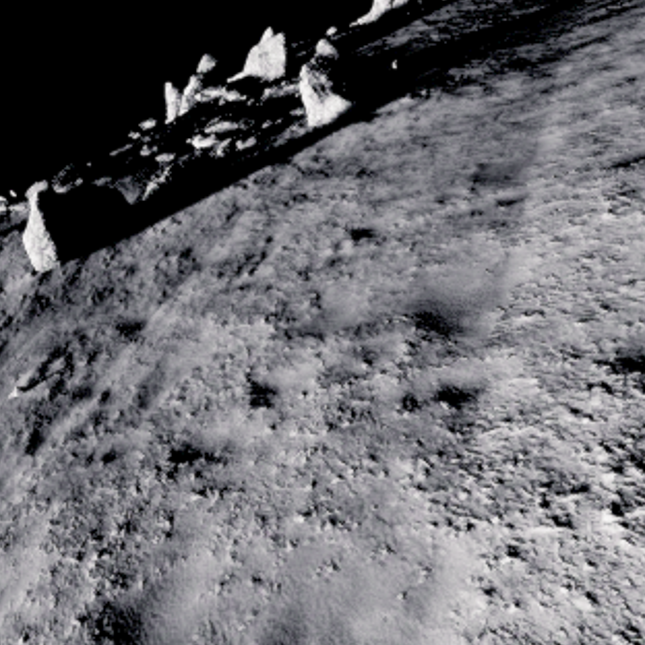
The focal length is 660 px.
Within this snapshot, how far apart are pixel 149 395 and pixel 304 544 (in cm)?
451

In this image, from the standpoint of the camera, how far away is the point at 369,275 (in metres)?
8.72

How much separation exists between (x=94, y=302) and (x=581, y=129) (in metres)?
9.57

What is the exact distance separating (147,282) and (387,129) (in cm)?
721

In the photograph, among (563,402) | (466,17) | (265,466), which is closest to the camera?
(563,402)

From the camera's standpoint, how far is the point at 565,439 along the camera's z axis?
439 centimetres

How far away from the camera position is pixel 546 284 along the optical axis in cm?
641

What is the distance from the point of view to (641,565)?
3347 mm

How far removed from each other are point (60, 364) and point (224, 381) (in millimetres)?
5022

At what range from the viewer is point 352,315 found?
782 centimetres

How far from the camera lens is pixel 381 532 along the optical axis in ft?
14.7

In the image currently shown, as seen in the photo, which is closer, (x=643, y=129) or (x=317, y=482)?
(x=317, y=482)

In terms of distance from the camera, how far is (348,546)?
14.7 feet

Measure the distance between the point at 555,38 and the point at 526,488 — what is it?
1781 centimetres

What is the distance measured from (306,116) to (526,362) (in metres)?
18.7

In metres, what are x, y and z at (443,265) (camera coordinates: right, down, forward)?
(1.30, -0.66, 7.97)

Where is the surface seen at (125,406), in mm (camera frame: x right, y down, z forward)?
(-2710, 1141, 8676)

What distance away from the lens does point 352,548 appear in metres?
4.44

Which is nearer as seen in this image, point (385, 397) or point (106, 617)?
point (106, 617)

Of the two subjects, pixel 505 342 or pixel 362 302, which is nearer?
pixel 505 342

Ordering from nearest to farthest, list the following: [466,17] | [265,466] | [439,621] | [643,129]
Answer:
[439,621] → [265,466] → [643,129] → [466,17]

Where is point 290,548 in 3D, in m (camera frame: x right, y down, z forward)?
(-0.26, 1.59, 4.69)

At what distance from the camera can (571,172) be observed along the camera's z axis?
874 centimetres
